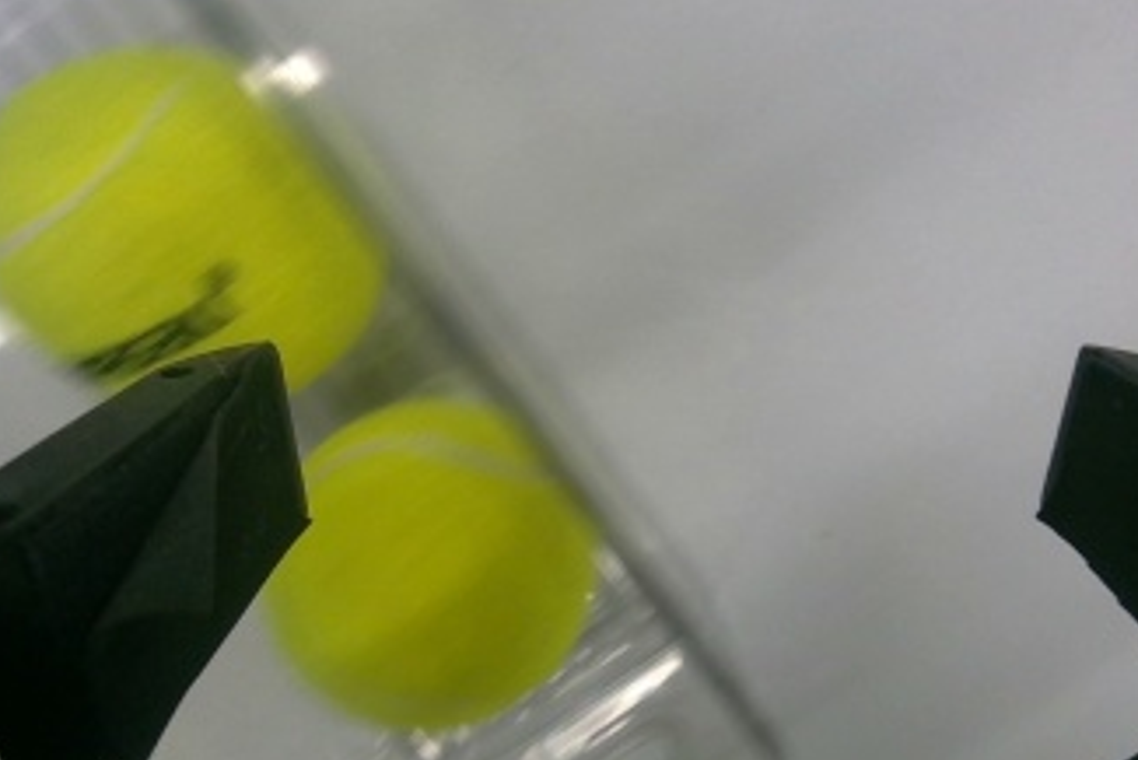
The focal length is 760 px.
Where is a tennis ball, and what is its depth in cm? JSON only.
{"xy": [432, 583], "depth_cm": 14.7}
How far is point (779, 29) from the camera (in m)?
0.180
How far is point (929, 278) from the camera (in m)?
0.193
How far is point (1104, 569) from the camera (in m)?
0.085
